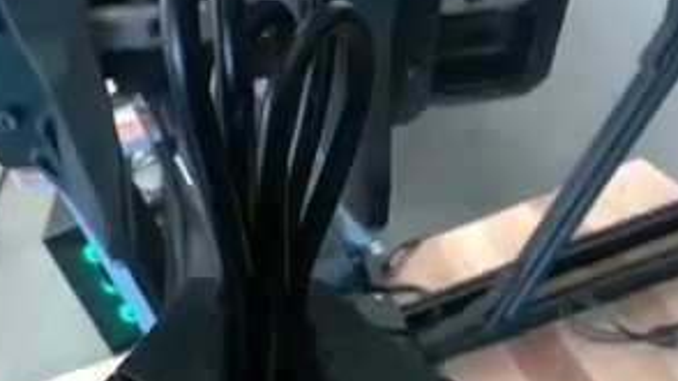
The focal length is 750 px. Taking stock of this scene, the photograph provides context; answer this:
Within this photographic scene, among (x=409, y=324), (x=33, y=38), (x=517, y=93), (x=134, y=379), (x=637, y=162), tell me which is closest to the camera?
(x=134, y=379)

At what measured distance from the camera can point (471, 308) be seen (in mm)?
724

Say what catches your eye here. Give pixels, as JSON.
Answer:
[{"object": "bundled black cable", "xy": [254, 54]}]

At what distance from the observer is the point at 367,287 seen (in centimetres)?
79.4

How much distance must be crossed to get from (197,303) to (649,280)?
68.5 centimetres

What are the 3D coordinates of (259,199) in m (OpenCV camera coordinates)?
(-0.010, 0.001, 0.090)

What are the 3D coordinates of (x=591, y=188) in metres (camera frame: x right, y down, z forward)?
(0.199, -0.002, 0.655)

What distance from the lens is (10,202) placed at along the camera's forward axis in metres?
4.136

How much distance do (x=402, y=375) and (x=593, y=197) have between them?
611 millimetres

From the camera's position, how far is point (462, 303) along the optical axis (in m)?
0.743

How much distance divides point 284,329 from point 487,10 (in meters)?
0.141

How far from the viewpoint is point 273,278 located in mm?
92

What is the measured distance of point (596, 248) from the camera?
0.750 meters

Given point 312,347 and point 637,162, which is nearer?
point 312,347

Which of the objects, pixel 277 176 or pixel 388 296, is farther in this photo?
pixel 388 296

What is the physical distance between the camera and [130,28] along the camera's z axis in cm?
18.2

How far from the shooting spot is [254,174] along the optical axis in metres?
0.090

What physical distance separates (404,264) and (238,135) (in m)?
0.758
